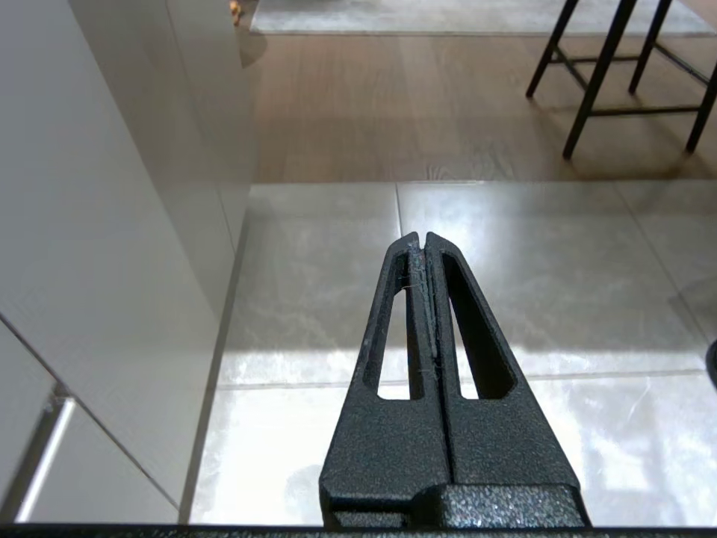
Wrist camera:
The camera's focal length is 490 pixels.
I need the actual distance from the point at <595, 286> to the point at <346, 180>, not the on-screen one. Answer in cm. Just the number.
71.5
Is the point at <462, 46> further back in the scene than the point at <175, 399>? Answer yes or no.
yes
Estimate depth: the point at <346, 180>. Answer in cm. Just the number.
139.1
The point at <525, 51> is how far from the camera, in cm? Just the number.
200.0
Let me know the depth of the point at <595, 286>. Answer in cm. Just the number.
110.2
